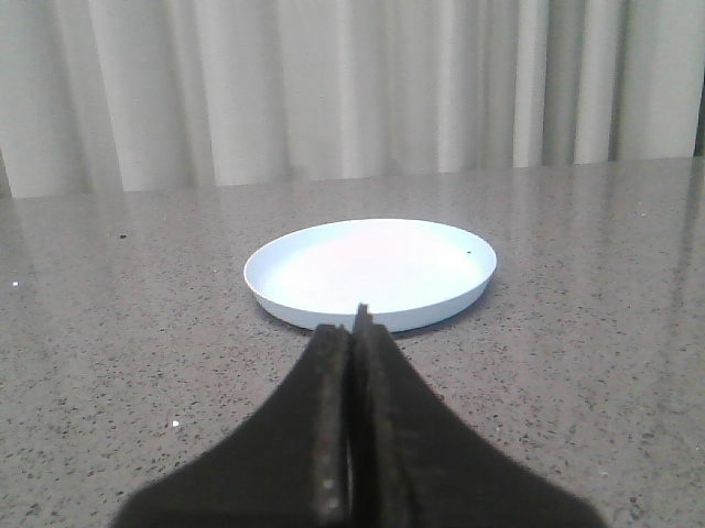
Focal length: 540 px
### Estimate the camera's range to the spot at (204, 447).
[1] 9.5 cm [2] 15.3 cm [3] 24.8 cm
3

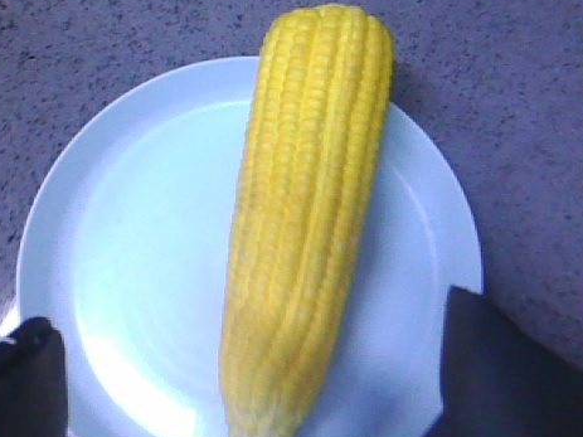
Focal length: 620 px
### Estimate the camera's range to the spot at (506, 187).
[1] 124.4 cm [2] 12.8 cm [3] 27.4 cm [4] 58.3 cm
3

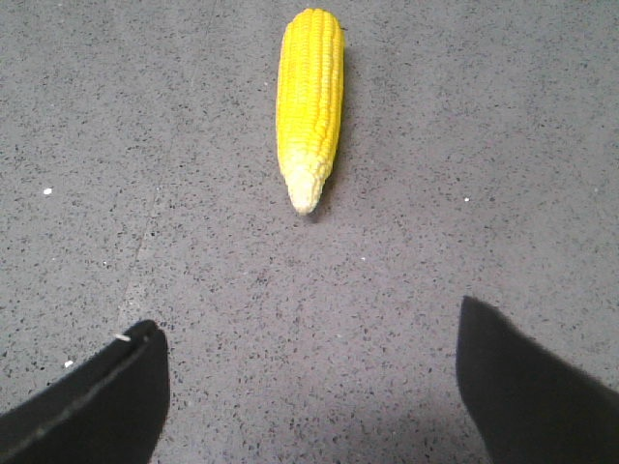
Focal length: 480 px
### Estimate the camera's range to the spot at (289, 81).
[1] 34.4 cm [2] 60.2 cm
1

